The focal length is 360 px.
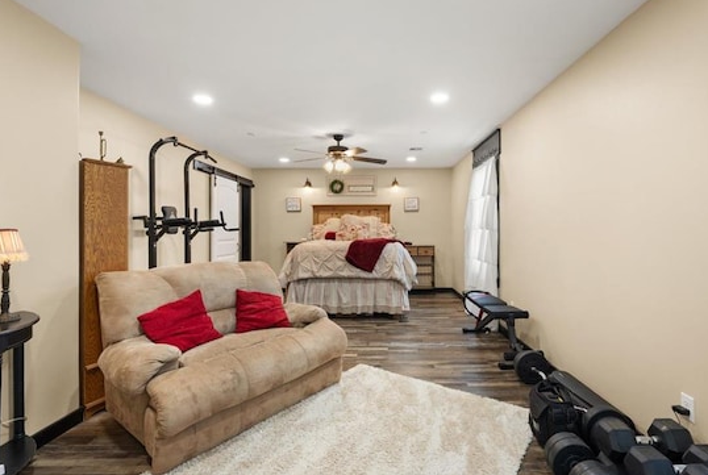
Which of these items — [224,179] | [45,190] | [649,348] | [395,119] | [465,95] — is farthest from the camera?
[224,179]

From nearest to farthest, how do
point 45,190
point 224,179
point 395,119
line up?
point 45,190
point 395,119
point 224,179

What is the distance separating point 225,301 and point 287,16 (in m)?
2.10

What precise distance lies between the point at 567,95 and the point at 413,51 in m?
1.31

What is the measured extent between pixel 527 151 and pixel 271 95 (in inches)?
101

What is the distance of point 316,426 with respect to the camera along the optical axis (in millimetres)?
2267

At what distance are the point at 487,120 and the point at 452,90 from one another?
1061mm

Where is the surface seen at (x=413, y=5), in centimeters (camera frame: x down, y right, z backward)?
(-132, 35, -209)

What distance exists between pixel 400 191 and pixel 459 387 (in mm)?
5117

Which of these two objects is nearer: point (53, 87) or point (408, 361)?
point (53, 87)

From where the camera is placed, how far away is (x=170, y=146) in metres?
4.77

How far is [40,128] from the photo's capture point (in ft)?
7.53

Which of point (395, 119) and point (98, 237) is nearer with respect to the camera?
point (98, 237)

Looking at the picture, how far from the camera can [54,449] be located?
85.7 inches

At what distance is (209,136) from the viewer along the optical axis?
16.4ft

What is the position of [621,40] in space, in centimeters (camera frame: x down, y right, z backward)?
(-123, 169, -219)

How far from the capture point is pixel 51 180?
2360 millimetres

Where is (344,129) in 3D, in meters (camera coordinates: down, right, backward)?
(-1.35, -0.10, -4.58)

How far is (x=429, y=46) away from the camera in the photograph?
8.25 ft

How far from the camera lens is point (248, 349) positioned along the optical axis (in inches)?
90.8

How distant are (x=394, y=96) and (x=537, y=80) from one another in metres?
1.26

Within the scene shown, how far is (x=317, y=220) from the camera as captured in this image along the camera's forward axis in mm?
7486

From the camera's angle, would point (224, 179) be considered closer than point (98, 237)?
No
